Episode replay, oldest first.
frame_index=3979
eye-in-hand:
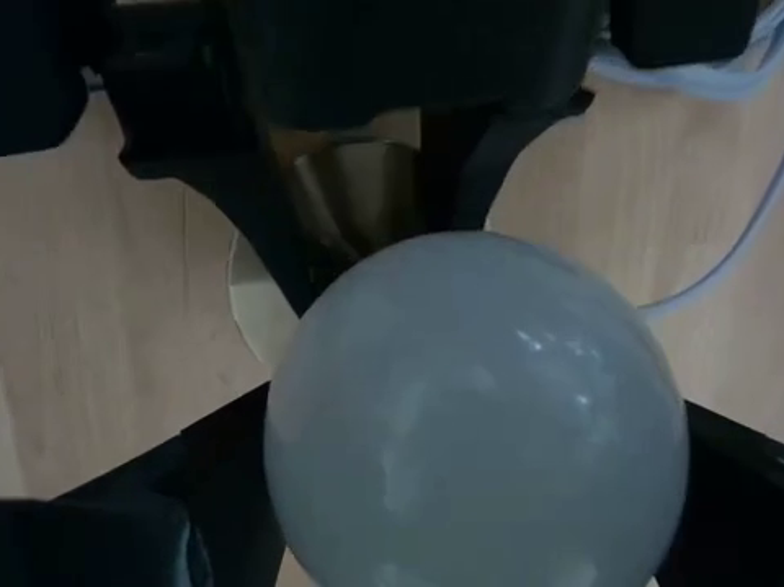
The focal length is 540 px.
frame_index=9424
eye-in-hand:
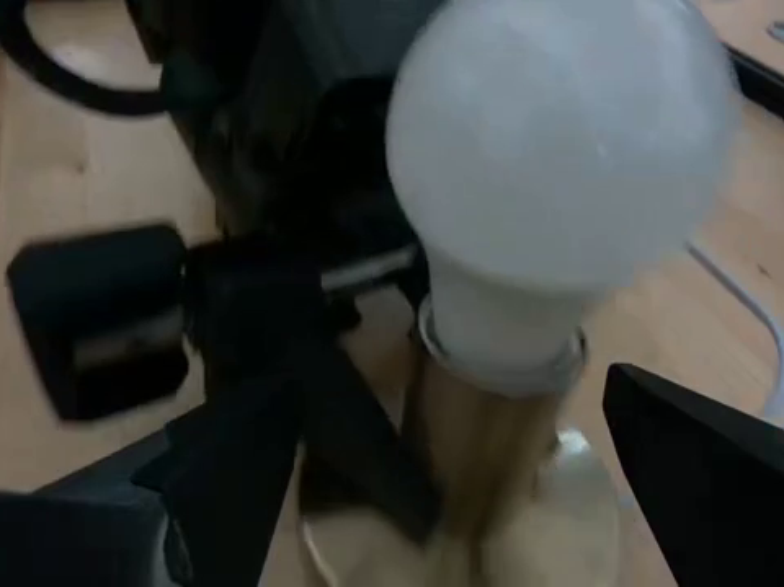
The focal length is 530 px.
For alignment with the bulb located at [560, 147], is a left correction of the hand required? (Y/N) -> N
